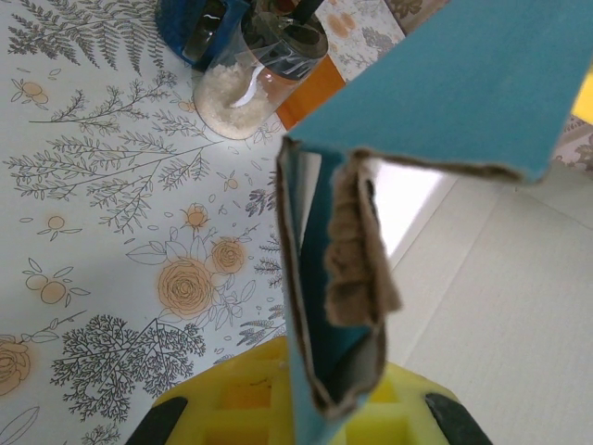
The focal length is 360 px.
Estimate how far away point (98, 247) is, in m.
0.23
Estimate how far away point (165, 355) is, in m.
0.23
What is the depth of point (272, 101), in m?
0.28
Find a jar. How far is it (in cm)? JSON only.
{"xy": [272, 53], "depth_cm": 24.2}
